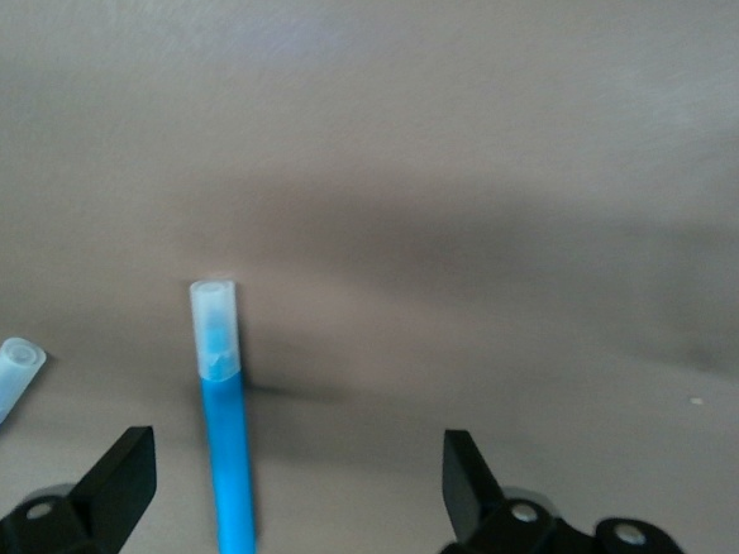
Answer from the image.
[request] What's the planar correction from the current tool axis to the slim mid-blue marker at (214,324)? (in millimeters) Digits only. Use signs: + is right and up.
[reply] -34, 35
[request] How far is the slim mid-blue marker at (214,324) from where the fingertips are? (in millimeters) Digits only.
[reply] 53
